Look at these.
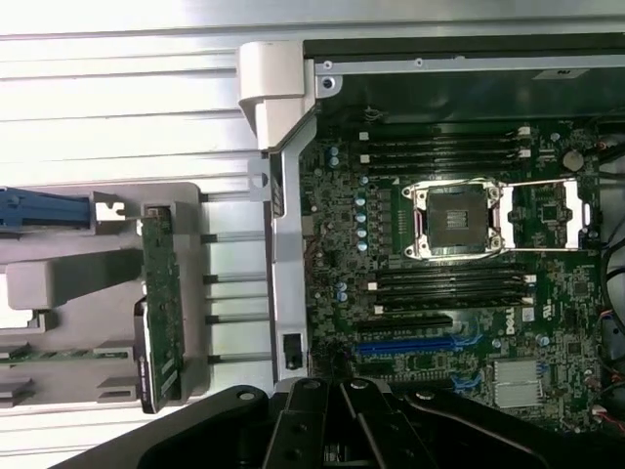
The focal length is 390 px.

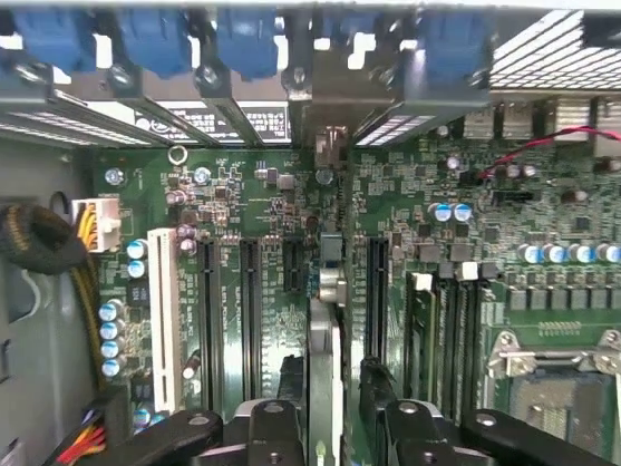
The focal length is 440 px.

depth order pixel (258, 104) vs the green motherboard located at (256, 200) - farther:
the green motherboard located at (256, 200)
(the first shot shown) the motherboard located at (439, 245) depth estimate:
36.1 cm
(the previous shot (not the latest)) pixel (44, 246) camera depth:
36.1 cm
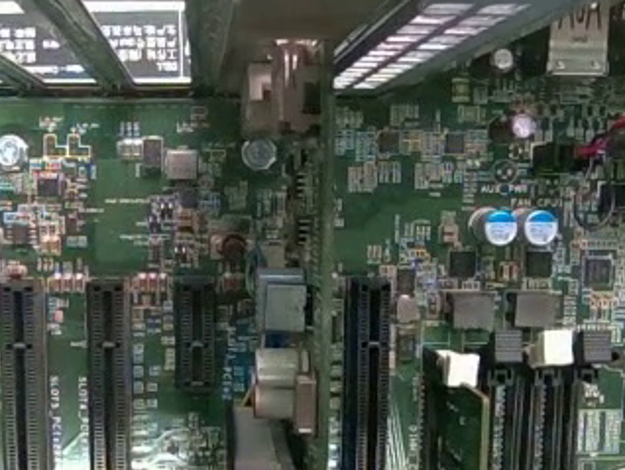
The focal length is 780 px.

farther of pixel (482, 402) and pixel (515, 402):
pixel (515, 402)
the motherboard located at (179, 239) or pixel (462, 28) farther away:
the motherboard located at (179, 239)
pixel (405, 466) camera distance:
19.3 cm
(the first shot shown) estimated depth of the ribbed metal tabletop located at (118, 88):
36.7 cm
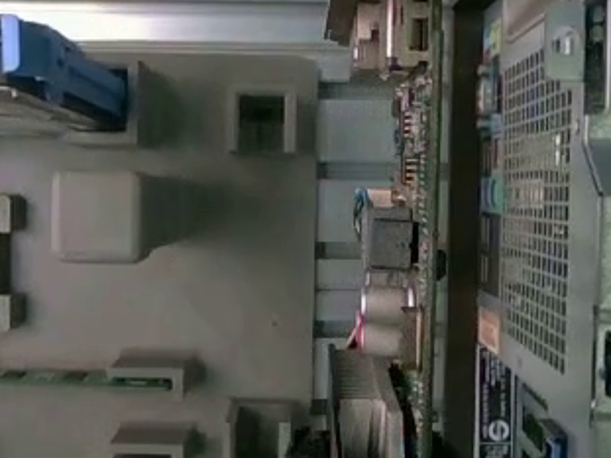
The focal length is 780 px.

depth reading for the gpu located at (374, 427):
12.8 cm
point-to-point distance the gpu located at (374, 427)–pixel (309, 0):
29.2 cm
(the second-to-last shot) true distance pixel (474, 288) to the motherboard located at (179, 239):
7.2 cm
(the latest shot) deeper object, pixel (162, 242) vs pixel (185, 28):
pixel (185, 28)
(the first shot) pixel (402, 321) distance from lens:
35.9 cm
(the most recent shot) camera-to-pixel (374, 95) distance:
38.4 cm
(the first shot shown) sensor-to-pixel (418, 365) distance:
36.6 cm
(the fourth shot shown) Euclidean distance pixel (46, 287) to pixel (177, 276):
6.4 cm
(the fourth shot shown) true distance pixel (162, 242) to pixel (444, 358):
15.6 cm
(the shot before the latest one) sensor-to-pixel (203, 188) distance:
18.2 cm
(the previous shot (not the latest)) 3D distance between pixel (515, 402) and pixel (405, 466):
3.1 cm
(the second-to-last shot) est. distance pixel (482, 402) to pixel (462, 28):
8.8 cm
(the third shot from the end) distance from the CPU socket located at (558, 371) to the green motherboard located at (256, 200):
17.6 cm
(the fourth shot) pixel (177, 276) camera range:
38.4 cm
